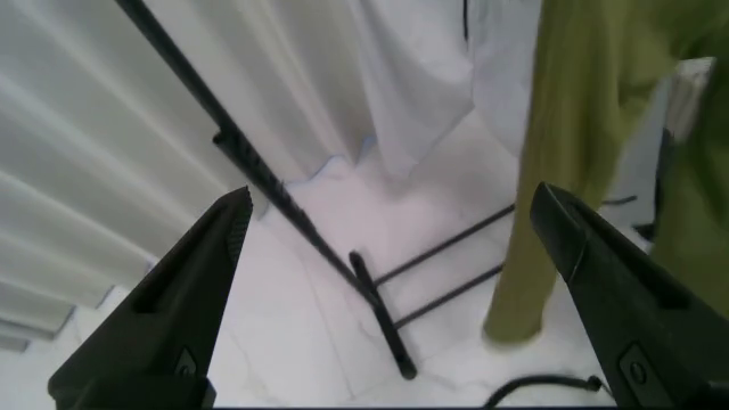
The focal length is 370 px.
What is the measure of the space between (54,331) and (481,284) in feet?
5.260

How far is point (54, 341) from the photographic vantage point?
1395 millimetres

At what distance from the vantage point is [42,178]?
1033 mm

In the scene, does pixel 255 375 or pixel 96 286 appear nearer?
pixel 255 375

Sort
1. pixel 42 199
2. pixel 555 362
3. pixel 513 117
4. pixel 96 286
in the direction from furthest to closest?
pixel 96 286
pixel 42 199
pixel 555 362
pixel 513 117

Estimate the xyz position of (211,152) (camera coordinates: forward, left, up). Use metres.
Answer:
(1.200, 0.498, 0.178)

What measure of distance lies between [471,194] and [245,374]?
2.975ft

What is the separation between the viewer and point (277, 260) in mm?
1315

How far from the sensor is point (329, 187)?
142.3 centimetres

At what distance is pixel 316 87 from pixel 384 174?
15.93 inches

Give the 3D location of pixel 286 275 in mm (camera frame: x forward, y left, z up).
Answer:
(1270, 266, -238)

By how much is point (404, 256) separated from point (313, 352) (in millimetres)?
399

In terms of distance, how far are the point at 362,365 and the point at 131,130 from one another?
95.8 cm

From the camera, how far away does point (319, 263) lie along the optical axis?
4.107 feet

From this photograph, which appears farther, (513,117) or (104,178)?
(104,178)

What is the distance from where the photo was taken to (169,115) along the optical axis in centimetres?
107.3

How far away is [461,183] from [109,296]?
142.3 cm

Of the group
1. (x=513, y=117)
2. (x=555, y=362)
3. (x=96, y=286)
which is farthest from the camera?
(x=96, y=286)

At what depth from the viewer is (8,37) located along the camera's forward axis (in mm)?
817

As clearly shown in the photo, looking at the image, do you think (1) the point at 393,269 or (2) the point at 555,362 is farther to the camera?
(1) the point at 393,269

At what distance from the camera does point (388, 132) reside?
32.60 inches

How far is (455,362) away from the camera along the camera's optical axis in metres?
0.959

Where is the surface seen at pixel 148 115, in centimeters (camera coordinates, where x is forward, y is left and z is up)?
(105.5, 62.2, 26.3)
